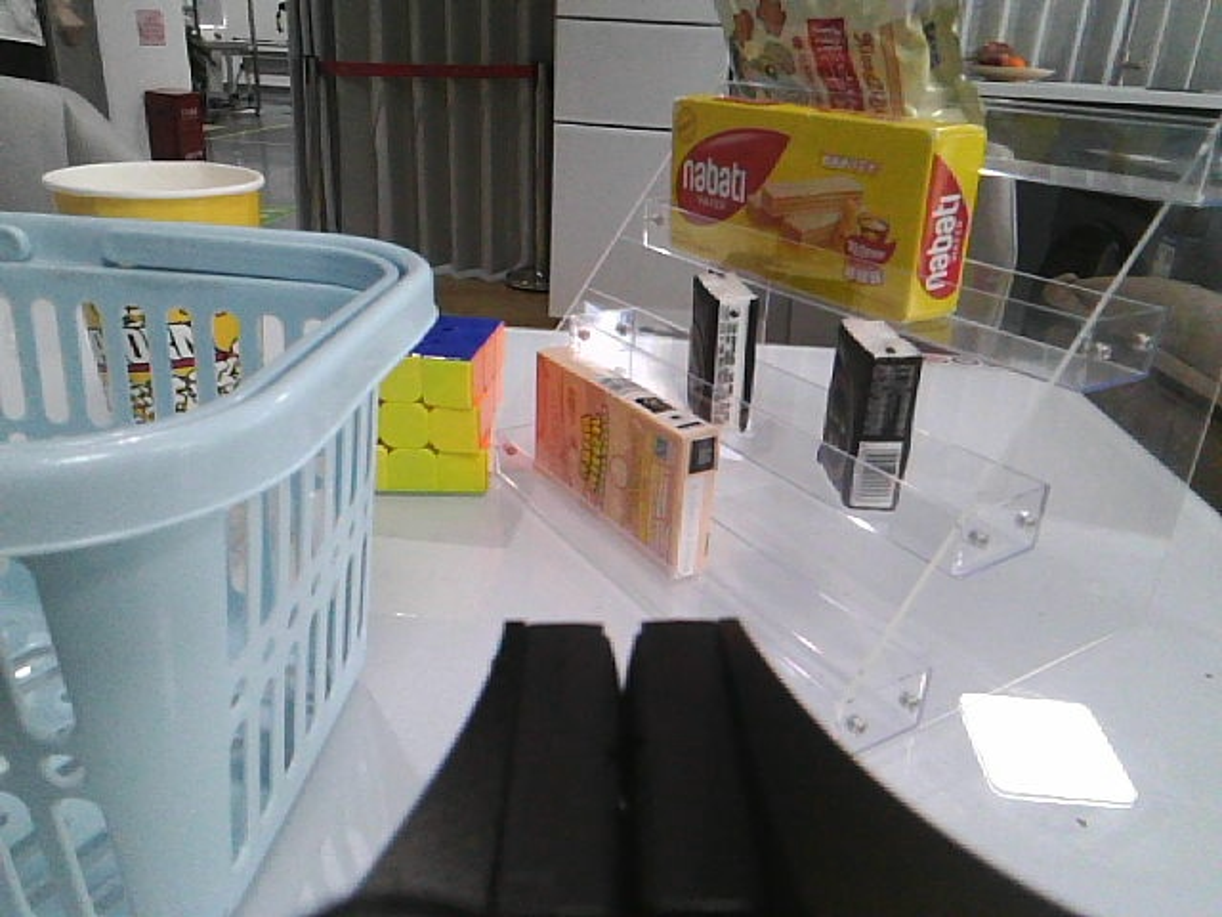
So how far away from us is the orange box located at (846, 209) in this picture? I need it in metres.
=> About 0.457 metres
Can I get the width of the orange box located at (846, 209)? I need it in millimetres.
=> About 88 millimetres
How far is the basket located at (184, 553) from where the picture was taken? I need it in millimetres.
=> About 212 millimetres
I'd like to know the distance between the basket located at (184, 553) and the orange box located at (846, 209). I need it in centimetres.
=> About 35.1 centimetres
